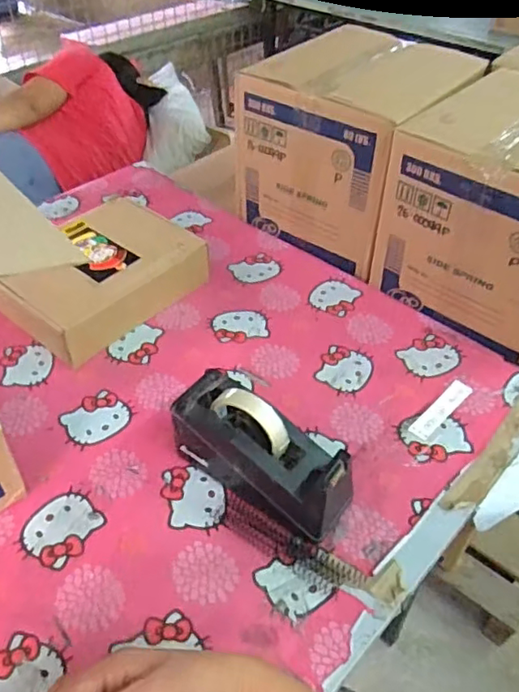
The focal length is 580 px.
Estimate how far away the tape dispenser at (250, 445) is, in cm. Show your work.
Opposite edges: (175, 399), (346, 509)
Physical size ≈ 22.4 cm
Size in the image = √((346 - 175)² + (509 - 399)²) = 203 px
Depth = focal length · physical size / size in the image = 580 · 22.4 / 203 = 64.0 cm
